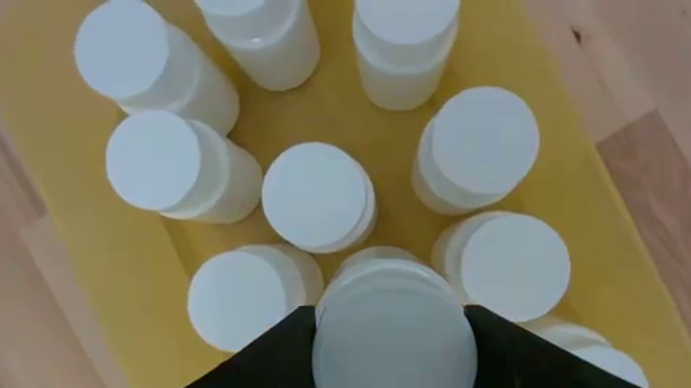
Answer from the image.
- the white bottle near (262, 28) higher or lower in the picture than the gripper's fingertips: higher
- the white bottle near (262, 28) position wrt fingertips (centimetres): left: 4.5, up: 7.7 and forward: 8.3
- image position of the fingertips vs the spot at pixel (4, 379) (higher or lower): higher
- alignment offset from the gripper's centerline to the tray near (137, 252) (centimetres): left: 12.4 and down: 2.4
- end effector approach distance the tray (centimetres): 11.8
